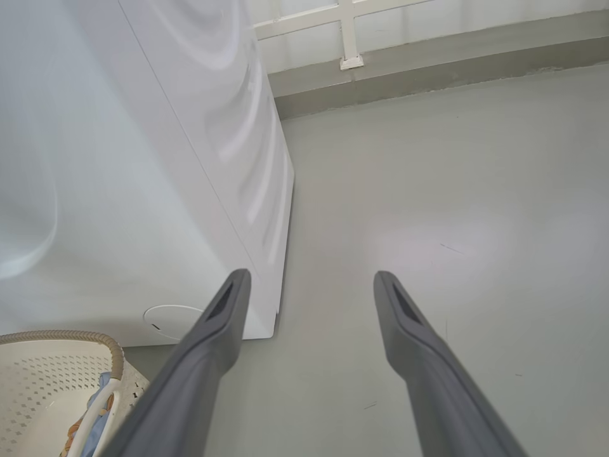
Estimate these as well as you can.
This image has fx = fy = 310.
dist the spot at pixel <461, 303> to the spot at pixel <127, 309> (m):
0.440
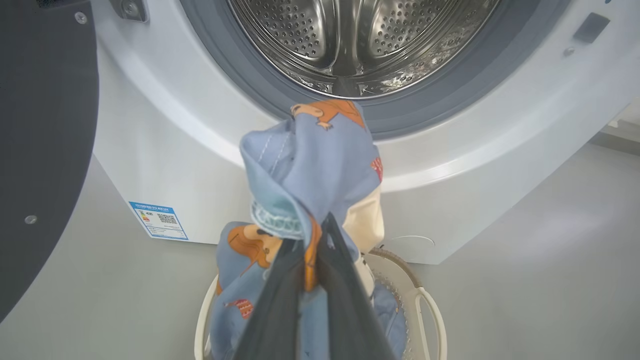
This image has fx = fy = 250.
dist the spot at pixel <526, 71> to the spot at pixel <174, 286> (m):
0.569
